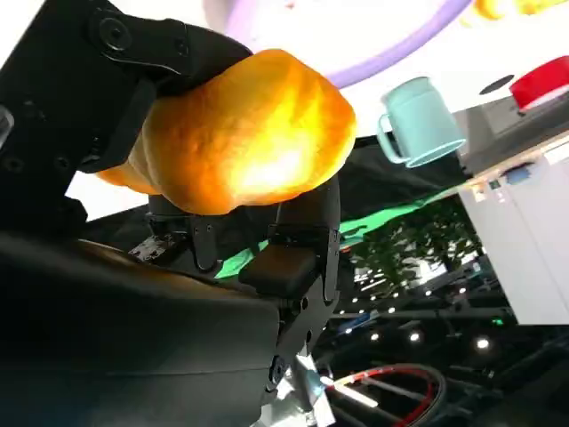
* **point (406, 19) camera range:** 0.28 meters
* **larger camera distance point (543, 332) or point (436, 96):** Point (543, 332)
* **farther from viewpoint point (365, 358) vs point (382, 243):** Point (365, 358)
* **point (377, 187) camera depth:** 0.94 meters
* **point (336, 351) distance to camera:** 5.73 meters
